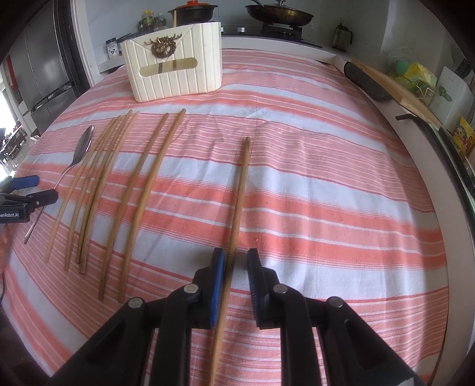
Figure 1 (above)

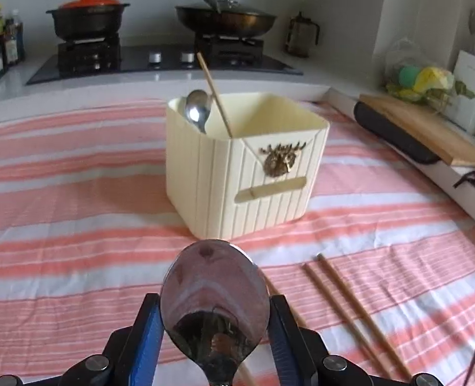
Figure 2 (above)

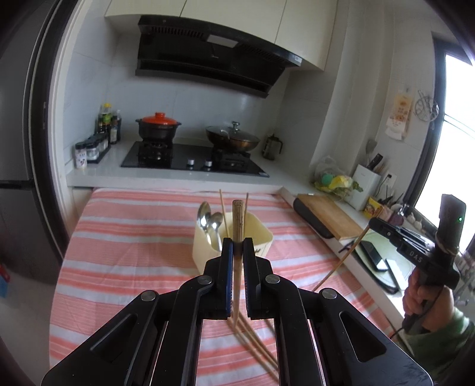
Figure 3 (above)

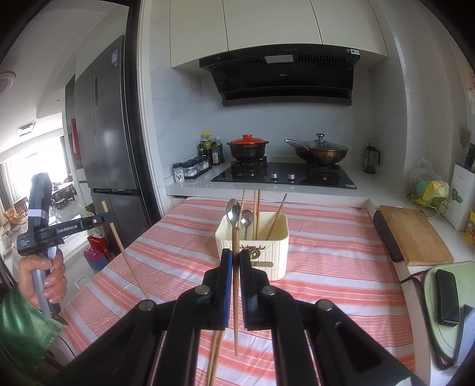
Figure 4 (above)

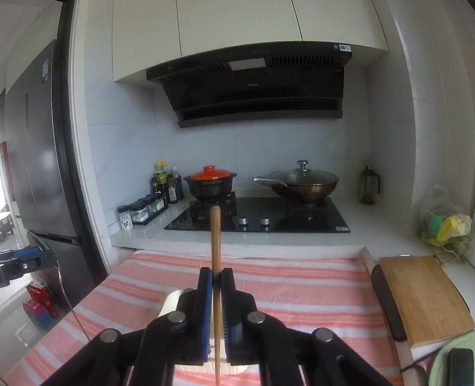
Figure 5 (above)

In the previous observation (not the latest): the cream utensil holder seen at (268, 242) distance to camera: 36.5 cm.
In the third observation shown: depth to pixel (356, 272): 49.3 cm.
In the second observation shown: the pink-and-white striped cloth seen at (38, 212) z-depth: 33.7 cm.
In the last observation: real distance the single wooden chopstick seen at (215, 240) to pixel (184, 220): 86.3 cm.
